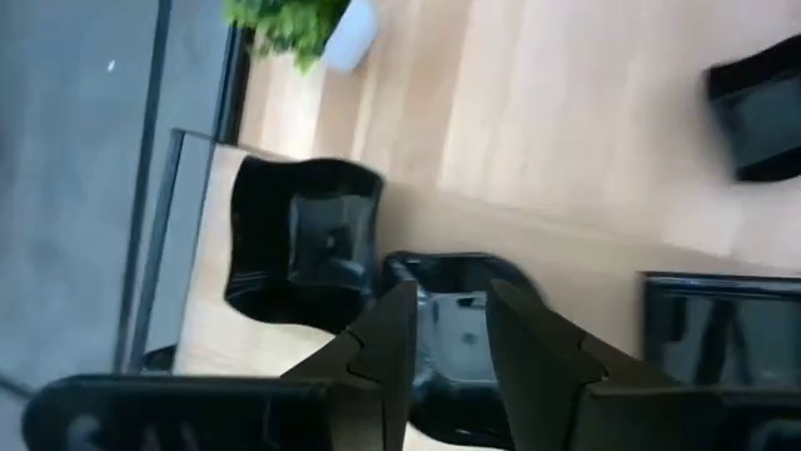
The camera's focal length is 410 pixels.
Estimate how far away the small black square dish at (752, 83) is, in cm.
29.0
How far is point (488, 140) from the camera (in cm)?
35.3
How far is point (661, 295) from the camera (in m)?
0.164
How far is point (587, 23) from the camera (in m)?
0.330
